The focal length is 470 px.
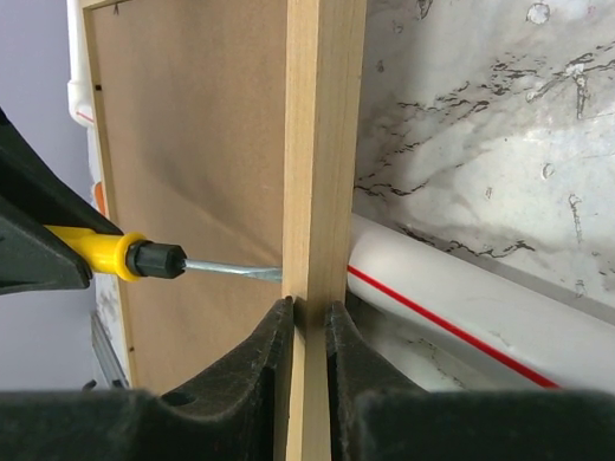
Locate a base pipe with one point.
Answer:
[518,329]

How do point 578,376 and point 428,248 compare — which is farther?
point 428,248

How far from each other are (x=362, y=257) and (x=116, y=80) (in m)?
0.26

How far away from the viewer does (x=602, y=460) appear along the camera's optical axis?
30 mm

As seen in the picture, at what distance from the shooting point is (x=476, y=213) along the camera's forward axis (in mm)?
136

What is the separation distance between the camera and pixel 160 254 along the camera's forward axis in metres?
0.18

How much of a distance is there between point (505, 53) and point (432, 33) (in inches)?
1.14

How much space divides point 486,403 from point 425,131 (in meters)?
0.13

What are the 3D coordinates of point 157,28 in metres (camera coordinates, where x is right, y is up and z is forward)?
(-0.077, 0.104, 0.245)

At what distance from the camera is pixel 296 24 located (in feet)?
0.41

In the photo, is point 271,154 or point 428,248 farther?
point 271,154

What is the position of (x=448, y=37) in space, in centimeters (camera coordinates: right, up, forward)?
(4.3, 5.8, 14.0)

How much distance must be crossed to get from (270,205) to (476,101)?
0.261ft

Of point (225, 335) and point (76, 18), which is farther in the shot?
point (76, 18)

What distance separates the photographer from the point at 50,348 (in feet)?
2.65

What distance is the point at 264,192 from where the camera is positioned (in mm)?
175

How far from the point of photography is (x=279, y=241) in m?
0.17

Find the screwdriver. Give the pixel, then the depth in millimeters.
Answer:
[128, 255], 179 millimeters

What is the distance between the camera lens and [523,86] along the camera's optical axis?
0.395 feet
